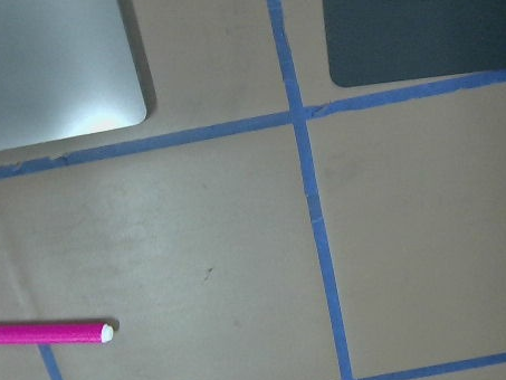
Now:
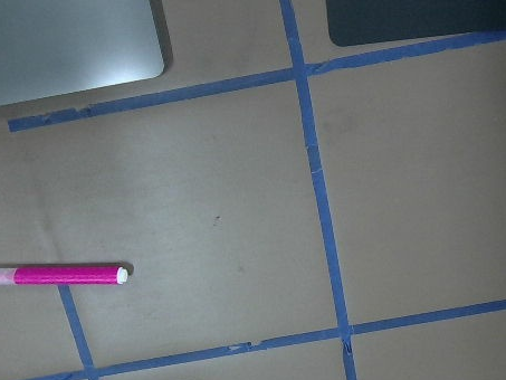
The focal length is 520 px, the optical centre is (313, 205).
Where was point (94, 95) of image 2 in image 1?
[69, 144]
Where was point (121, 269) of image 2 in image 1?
[105, 326]
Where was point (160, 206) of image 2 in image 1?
[146, 259]
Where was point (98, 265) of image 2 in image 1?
[81, 322]
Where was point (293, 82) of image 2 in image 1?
[290, 126]
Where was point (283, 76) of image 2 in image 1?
[279, 120]
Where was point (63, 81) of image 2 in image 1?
[34, 129]
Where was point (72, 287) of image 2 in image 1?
[52, 346]
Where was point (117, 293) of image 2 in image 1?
[102, 350]
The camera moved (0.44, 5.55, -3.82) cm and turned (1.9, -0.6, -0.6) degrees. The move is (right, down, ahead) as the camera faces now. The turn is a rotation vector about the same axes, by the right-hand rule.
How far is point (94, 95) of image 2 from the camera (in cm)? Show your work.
In image 1: (69, 144)
Lens distortion: small
With the camera's turn undone = (69, 144) rotated by (-1.9, 0.6, 0.6) degrees = (77, 159)
Parallax in y = 159 - 95 = 64 px
Pixels from centre = 159 - 205 = -46 px
Depth = (focal length * move down - pixels from centre * move ahead) / parallax = (520 * 5.55 - (-46) * (-3.82)) / 64 = (2886 - 175.72) / 64 = 2710.28 / 64 = 42.3 cm
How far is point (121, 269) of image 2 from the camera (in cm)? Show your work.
In image 1: (105, 326)
Lens distortion: small
With the camera's turn undone = (105, 326) rotated by (-1.9, 0.6, 0.6) degrees = (108, 342)
Parallax in y = 342 - 269 = 73 px
Pixels from centre = 342 - 205 = 137 px
Depth = (focal length * move down - pixels from centre * move ahead) / parallax = (520 * 5.55 - 137 * (-3.82)) / 73 = (2886 - (-523.34)) / 73 = 3409.34 / 73 = 46.7 cm
